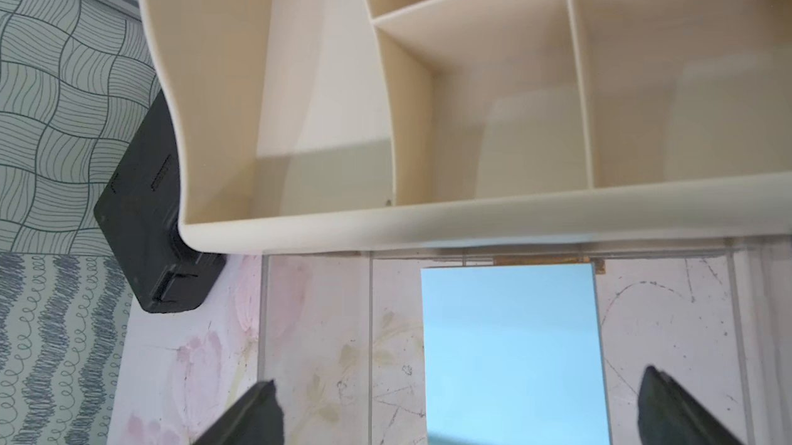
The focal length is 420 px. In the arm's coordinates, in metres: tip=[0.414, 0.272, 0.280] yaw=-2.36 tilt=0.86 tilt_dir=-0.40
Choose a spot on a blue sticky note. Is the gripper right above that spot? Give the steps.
Blue sticky note: pixel (514, 367)
Spot straight below the gripper: (541, 365)
Error right in the picture ≈ -0.011 m
Error up in the picture ≈ -0.001 m
Picture right, in the arm's axes = (cos(yaw), sin(yaw)) = (cos(-2.36), sin(-2.36)) = (-0.710, -0.704)
Picture up, in the arm's axes = (-sin(yaw), cos(yaw)) = (0.704, -0.710)
Move = error right × picture right + error up × picture up = -0.011 × (-0.710, -0.704) + (-0.001) × (0.704, -0.710) = (0.007, 0.008) m
Goal = tip + move = (0.414, 0.272) + (0.007, 0.008) = (0.421, 0.280) m
Length of the move = √(0.007² + 0.008²) = 0.011 m
Lined up (within 0.02 m)? 0.011 < 0.02, so yes
